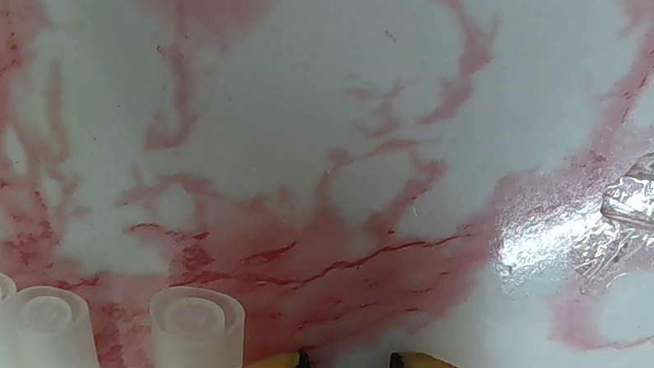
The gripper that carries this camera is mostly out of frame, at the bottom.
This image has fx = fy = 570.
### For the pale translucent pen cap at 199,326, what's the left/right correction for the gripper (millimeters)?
Left: 19 millimetres.

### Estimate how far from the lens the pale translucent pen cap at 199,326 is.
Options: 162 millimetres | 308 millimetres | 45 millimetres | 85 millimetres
85 millimetres

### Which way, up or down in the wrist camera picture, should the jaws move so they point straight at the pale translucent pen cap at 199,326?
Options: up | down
up

